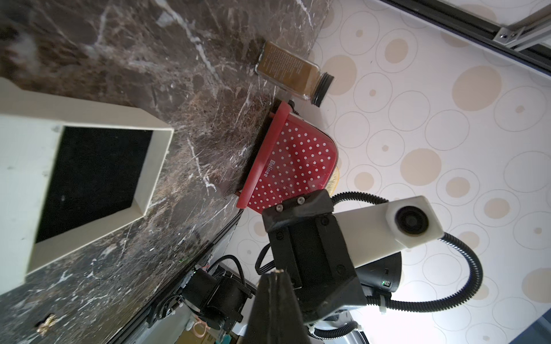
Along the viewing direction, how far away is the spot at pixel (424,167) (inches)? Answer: 22.5 inches
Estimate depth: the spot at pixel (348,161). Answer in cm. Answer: 62.3 centimetres
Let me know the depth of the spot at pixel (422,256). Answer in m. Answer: 0.620 metres
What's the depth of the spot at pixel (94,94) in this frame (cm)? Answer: 11.3 centimetres
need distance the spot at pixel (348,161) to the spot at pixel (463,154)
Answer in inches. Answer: 12.0 inches
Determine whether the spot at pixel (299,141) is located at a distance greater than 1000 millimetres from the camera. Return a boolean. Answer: False
